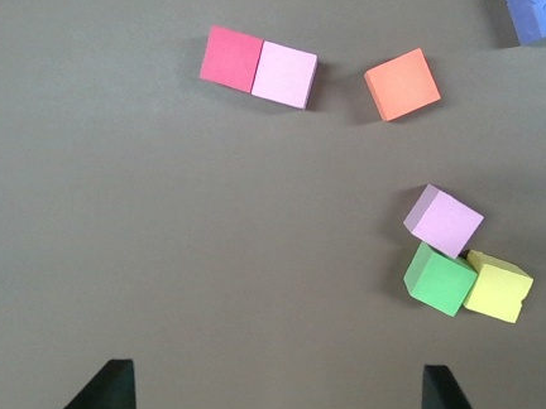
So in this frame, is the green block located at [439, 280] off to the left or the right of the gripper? right
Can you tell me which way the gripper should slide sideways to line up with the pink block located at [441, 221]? right
